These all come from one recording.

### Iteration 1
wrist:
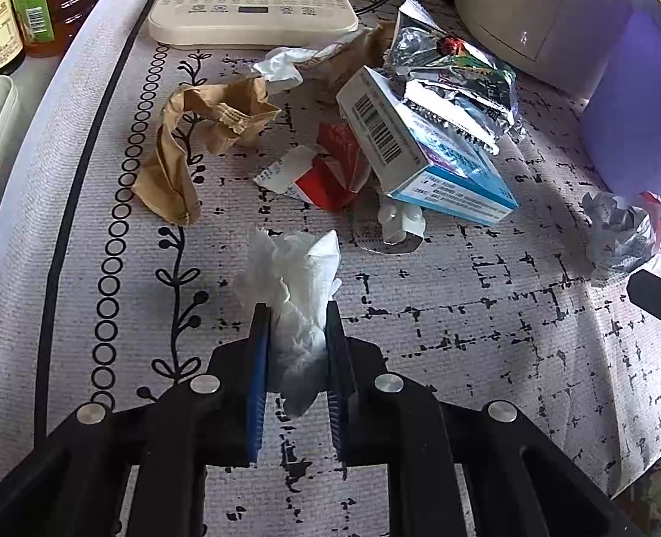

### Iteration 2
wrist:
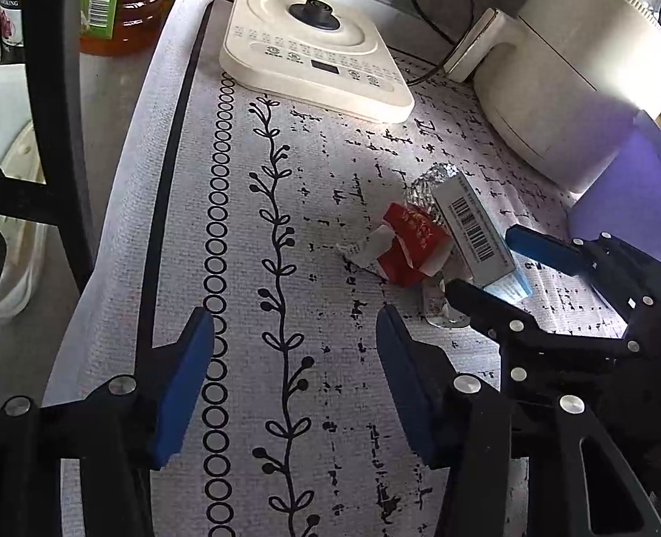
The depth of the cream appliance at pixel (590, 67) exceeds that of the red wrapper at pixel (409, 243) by 5.2 centimetres.
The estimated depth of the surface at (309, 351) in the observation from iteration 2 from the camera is 17.9 centimetres.

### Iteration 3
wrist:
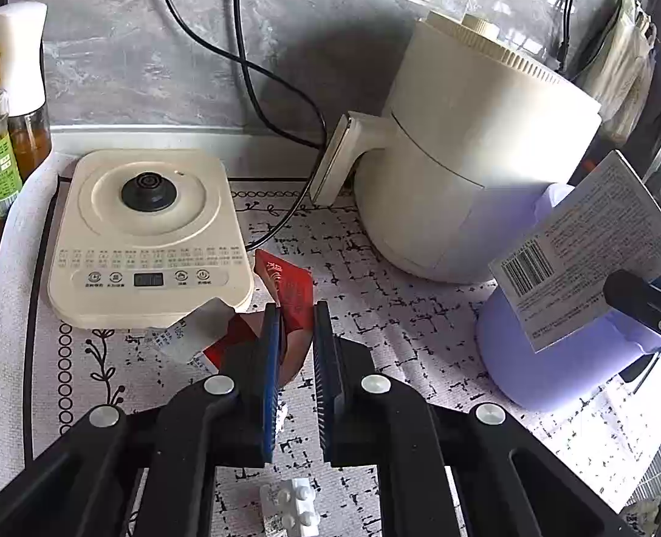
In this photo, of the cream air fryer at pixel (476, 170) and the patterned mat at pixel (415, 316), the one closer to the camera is the cream air fryer.
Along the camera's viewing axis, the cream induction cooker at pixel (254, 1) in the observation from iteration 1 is 24.7 centimetres out.

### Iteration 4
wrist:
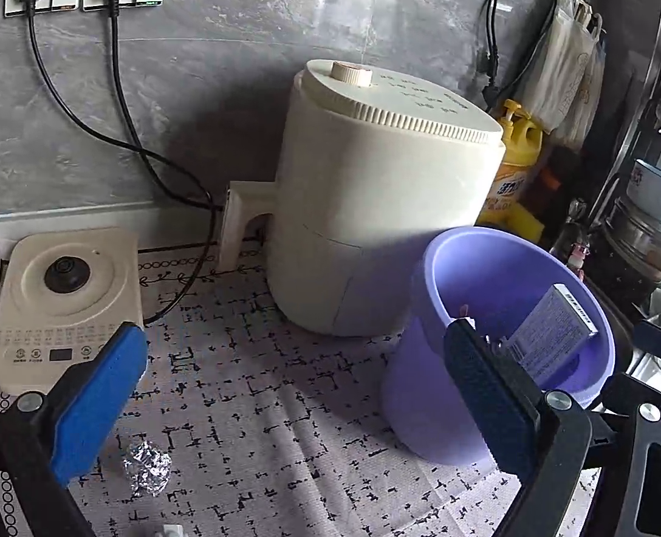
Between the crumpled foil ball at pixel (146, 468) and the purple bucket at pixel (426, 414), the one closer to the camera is the crumpled foil ball.

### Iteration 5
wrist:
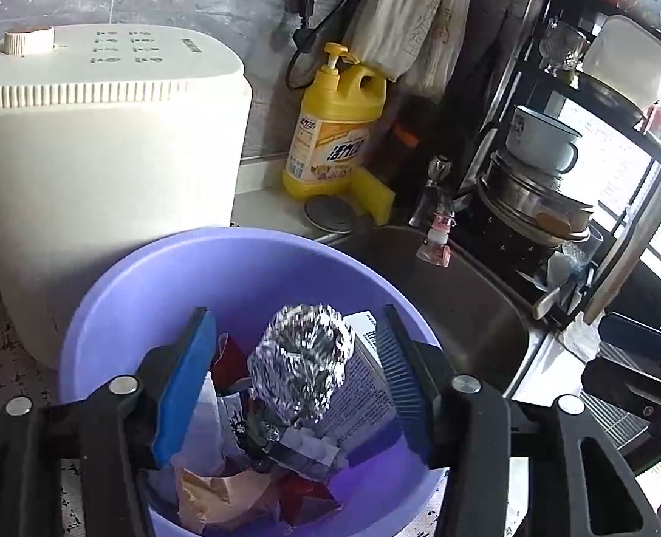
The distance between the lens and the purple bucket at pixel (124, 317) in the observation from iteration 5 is 18.1 centimetres.
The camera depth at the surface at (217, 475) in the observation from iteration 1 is 12.7 centimetres.
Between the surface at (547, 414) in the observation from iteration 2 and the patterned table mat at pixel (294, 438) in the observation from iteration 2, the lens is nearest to the surface at (547, 414) in the observation from iteration 2.
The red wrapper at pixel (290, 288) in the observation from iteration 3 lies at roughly 13.2 centimetres from the camera.
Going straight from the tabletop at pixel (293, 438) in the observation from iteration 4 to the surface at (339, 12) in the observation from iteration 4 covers 46.7 centimetres.
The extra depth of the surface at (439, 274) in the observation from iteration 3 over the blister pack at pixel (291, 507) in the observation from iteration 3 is 19.6 centimetres.
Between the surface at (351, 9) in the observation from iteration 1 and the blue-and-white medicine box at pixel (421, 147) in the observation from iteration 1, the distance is 21.5 centimetres.
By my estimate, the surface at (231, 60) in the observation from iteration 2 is 23.3 centimetres from the camera.
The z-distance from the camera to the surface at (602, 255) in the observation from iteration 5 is 59.7 centimetres.
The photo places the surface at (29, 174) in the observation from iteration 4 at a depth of 32.9 centimetres.
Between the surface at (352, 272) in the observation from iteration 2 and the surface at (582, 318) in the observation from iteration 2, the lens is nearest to the surface at (352, 272) in the observation from iteration 2.
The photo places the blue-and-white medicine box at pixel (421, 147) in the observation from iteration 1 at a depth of 13.1 centimetres.
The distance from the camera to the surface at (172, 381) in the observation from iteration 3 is 25.1 centimetres.
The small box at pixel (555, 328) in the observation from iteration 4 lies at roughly 29.5 centimetres from the camera.
